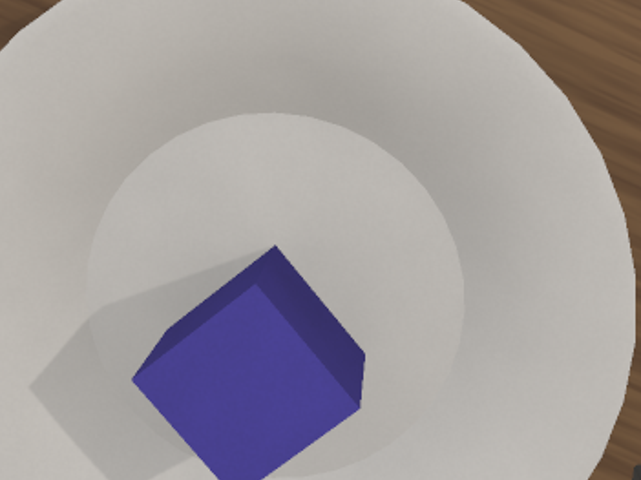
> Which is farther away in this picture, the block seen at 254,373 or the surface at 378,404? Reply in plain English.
Between the block seen at 254,373 and the surface at 378,404, the more distant from the lens is the surface at 378,404.
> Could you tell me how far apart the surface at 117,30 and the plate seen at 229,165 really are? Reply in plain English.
The actual distance between the surface at 117,30 and the plate seen at 229,165 is close to 1.3 inches.
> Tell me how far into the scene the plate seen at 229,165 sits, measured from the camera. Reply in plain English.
Seen from the camera, the plate seen at 229,165 lies at a depth of 8.0 inches.
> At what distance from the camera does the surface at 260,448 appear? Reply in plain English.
From the viewpoint of this photo, the surface at 260,448 is 7.3 inches away.
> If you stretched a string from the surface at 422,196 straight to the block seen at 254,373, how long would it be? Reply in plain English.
Measured in 3D, the distance from the surface at 422,196 to the block seen at 254,373 is 2.0 inches.
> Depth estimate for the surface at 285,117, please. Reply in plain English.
By my estimate, the surface at 285,117 is 7.9 inches from the camera.
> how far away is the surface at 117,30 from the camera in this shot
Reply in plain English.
From where the picture was taken, the surface at 117,30 is about 7.4 inches away.
